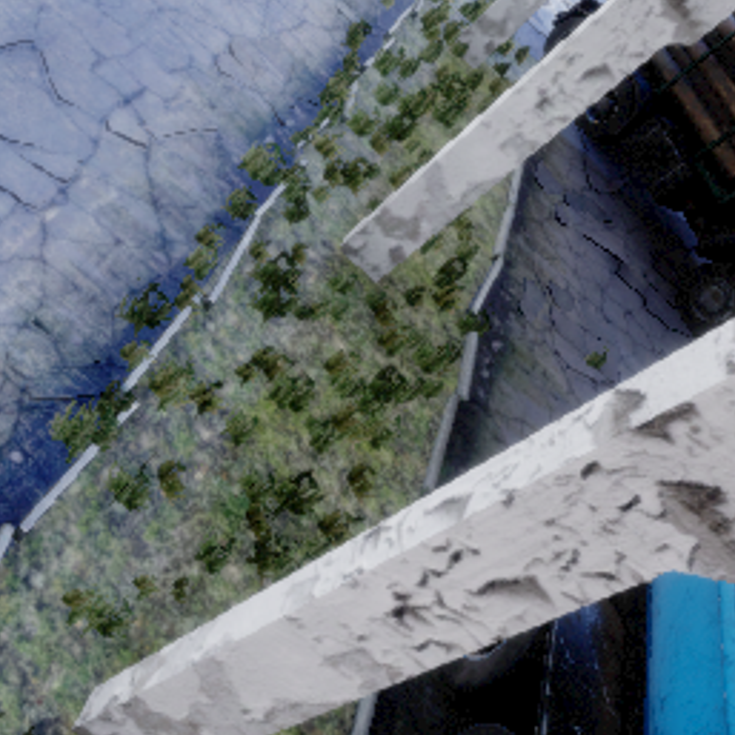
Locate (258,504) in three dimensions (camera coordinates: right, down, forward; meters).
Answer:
(-0.92, 1.07, 7.63)

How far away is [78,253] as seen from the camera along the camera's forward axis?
25.9 ft

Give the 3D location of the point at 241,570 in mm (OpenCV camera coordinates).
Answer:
(-1039, 1563, 7536)

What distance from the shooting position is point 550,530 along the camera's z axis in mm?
3812

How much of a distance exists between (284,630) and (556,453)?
1.82 metres

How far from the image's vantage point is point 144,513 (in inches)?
282

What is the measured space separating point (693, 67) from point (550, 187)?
331 cm

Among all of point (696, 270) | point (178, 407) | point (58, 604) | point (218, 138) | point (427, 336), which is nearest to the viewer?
point (58, 604)

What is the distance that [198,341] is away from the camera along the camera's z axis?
8380 mm

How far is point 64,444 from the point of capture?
22.8ft

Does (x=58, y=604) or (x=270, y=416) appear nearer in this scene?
(x=58, y=604)

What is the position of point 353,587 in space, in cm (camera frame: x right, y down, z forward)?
(-9, 97, 438)

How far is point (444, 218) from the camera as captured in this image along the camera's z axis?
32.6 feet

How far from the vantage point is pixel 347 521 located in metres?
8.07

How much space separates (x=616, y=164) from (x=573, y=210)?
298cm

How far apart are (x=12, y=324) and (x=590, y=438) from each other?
16.8 feet

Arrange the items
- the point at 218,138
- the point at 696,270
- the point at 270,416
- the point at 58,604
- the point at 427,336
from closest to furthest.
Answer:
the point at 58,604 → the point at 270,416 → the point at 218,138 → the point at 427,336 → the point at 696,270

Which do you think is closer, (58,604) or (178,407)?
(58,604)

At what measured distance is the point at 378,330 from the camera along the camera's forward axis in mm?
10292

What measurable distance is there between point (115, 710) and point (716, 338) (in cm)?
421

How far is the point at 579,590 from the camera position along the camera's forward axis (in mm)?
3977

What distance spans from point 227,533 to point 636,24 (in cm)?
571

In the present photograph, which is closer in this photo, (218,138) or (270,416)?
(270,416)
